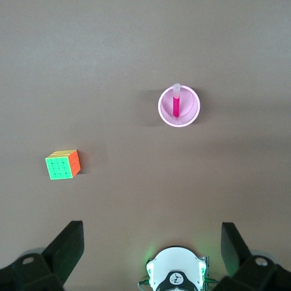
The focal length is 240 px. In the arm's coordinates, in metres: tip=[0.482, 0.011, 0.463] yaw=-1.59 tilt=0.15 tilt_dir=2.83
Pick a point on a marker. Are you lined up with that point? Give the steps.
Marker: at (176, 105)
Spot straight below the gripper: (170, 130)
Offset right in the picture ≈ 0.015 m
Offset up in the picture ≈ 0.068 m
Picture right, in the arm's axes = (cos(yaw), sin(yaw)) = (cos(-1.59), sin(-1.59)) = (-0.019, -1.000)
Picture up, in the arm's axes = (-sin(yaw), cos(yaw)) = (1.000, -0.019)
Move = offset right × picture right + offset up × picture up = 0.015 × (-0.019, -1.000) + 0.068 × (1.000, -0.019) = (0.068, -0.016) m
Target = tip + move = (0.482, 0.011) + (0.068, -0.016) = (0.550, -0.005) m
Distance to move = √(0.068² + (-0.016)²) = 0.070 m
Lined up (within 0.02 m)? 0.070 ≥ 0.02, so no
